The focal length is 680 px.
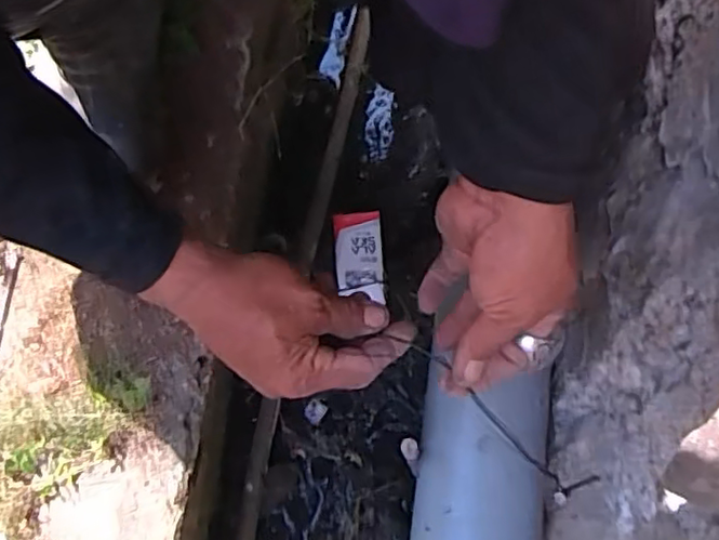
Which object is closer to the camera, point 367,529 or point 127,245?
point 127,245

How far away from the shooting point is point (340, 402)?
73.2 cm

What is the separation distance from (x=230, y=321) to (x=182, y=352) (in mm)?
148

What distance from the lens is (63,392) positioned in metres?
0.496

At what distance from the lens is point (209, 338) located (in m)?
0.395

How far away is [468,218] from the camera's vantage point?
0.365 metres

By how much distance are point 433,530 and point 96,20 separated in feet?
1.306

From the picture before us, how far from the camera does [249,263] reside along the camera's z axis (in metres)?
0.385

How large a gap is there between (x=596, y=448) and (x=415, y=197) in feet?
1.226

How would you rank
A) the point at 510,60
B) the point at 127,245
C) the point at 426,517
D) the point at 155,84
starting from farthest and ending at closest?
the point at 155,84
the point at 426,517
the point at 127,245
the point at 510,60

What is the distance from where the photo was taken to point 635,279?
42.0 cm

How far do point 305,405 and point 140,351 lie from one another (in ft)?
0.793

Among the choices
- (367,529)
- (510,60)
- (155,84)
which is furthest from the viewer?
(367,529)

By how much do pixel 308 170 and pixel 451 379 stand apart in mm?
437

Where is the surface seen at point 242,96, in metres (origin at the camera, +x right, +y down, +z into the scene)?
(-0.100, -0.147, 0.577)

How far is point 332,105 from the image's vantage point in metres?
0.807

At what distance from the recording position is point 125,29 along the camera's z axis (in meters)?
0.484

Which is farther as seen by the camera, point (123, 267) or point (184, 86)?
point (184, 86)

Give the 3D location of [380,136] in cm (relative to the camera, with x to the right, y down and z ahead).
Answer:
(2.3, -15.5, 80.1)

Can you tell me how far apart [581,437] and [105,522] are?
0.345 meters

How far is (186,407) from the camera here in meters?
0.508

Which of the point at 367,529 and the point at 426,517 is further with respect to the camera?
the point at 367,529

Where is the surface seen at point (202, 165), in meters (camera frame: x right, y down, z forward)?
(-0.129, -0.086, 0.554)
